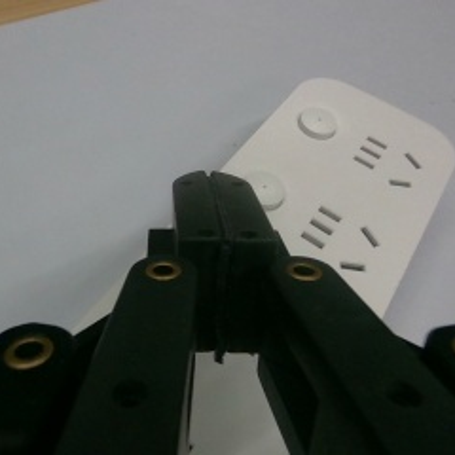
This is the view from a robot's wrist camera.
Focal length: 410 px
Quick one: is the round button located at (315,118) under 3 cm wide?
Yes.

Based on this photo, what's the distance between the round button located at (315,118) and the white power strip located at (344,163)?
2.2 cm.

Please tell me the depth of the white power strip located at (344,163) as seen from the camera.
14.8 cm.

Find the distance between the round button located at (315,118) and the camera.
15.7 cm.

